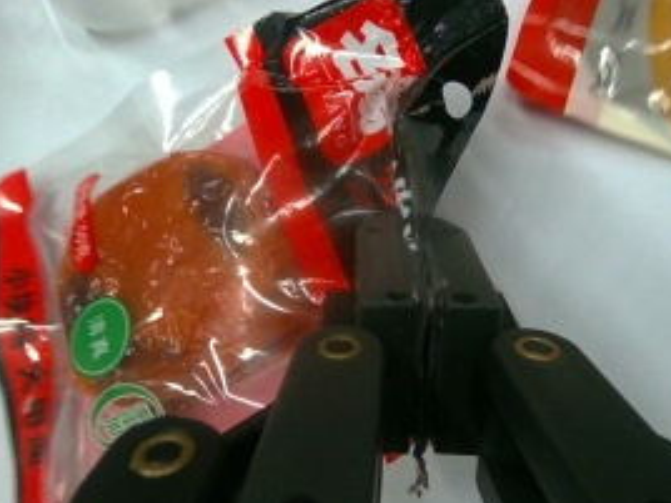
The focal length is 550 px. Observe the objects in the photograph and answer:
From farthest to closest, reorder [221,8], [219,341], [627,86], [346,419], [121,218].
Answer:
[221,8] > [627,86] > [121,218] > [219,341] > [346,419]

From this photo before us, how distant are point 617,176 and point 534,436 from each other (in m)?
0.12

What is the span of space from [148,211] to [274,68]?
4.1 cm

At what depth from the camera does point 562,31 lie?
0.16 metres

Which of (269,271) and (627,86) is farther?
(627,86)

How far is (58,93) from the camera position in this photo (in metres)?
0.19

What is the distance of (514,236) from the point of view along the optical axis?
5.99 inches

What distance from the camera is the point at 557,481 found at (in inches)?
2.14

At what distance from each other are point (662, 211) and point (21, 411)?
0.588 ft

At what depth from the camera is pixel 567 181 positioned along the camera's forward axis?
0.520 ft

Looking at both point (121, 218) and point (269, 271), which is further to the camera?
point (121, 218)

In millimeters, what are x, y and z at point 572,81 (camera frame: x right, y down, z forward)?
(71, -51, 159)

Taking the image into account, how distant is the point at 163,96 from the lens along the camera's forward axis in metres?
0.18

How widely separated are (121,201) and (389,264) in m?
0.08

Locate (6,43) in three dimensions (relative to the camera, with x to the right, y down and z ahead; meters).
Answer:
(-0.124, -0.079, 0.206)

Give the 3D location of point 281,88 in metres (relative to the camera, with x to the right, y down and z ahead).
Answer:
(-0.011, -0.035, 0.115)

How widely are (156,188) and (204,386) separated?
4.5cm

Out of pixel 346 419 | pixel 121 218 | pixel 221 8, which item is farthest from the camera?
pixel 221 8

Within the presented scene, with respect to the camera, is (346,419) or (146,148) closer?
(346,419)

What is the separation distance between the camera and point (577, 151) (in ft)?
0.53

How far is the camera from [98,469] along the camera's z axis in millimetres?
56

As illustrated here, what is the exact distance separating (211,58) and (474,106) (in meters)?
0.11

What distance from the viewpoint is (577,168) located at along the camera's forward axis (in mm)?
160
